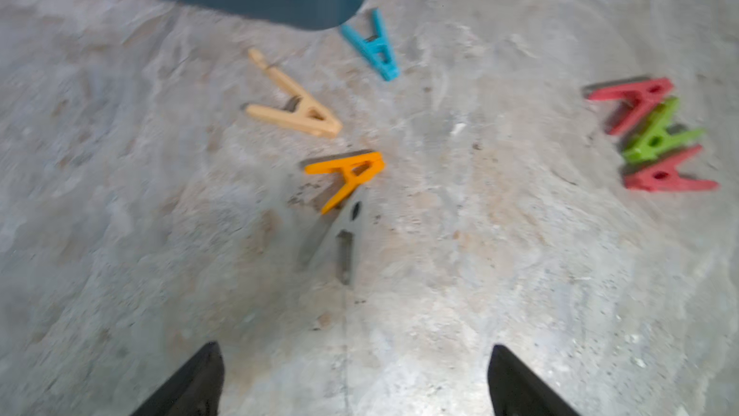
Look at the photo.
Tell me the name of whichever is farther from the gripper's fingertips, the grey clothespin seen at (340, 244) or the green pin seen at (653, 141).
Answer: green pin
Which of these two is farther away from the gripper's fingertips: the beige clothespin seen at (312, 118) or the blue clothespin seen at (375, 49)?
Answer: blue clothespin
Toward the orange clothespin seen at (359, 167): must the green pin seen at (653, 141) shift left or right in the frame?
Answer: left
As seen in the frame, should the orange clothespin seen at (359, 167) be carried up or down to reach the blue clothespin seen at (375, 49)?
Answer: up
